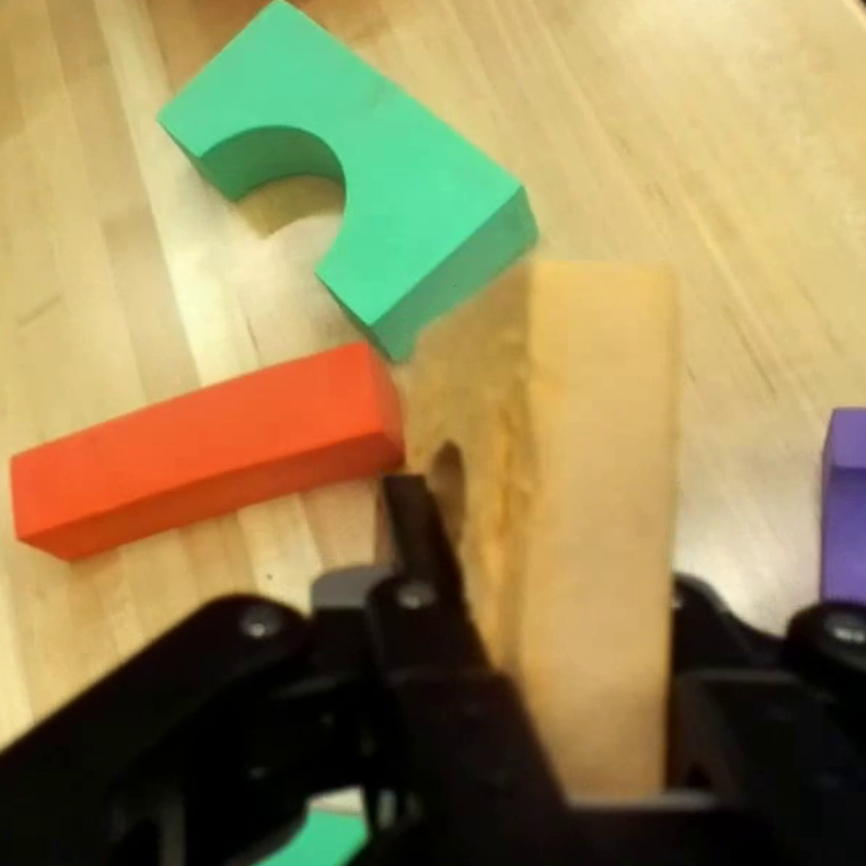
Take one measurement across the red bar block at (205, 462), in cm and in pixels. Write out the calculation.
True size ≈ 5.0 cm
Edge pixels: (186, 393), (221, 516)
Apparent size = √((221 − 186)² + (516 − 393)²) = 128 px
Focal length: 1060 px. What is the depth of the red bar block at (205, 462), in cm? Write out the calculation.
Distance from the camera = focal length × true size / apparent size = 1060 × 5.0 / 128 = 41.4 cm
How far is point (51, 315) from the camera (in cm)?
48.7
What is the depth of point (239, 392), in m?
0.391
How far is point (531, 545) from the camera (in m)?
0.115
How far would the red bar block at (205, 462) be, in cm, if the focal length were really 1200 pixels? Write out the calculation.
Distance from the camera = focal length × true size / apparent size = 1200 × 5.0 / 128 = 46.9 cm
